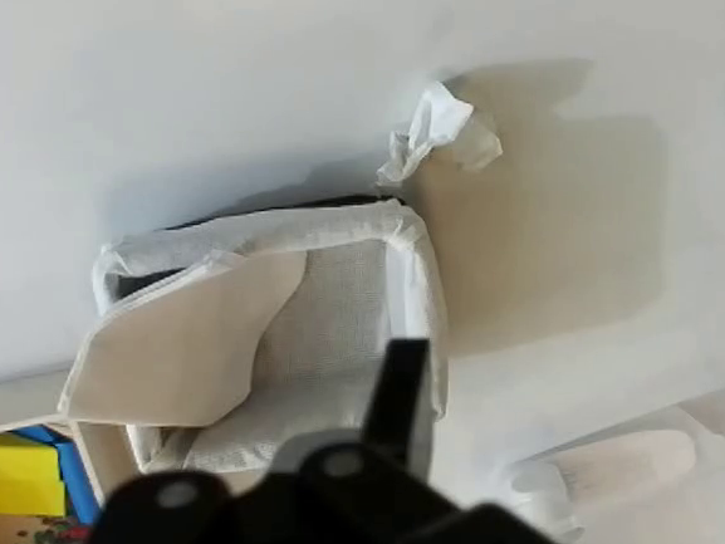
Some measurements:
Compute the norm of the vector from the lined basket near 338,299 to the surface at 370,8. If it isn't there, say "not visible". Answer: 18.3cm
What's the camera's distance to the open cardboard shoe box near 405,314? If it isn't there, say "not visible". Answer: not visible
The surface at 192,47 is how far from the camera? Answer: 56.1cm
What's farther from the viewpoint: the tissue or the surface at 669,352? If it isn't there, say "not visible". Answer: The surface at 669,352
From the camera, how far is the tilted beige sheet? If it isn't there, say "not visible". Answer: 54.8cm
